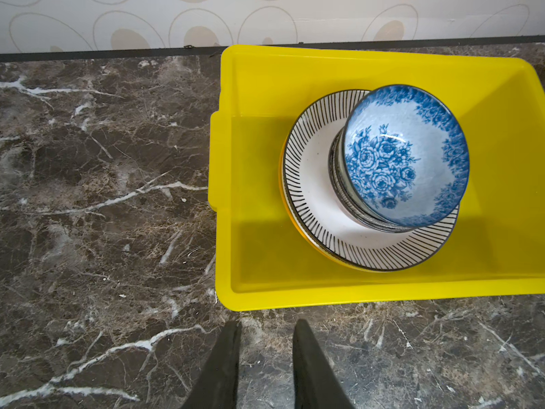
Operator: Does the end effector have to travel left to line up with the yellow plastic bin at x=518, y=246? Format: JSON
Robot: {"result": false}
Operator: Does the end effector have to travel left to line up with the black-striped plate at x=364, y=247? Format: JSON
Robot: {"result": false}
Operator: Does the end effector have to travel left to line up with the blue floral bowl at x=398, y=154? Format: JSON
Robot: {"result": false}
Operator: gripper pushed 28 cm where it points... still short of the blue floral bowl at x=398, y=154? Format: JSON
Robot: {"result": false}
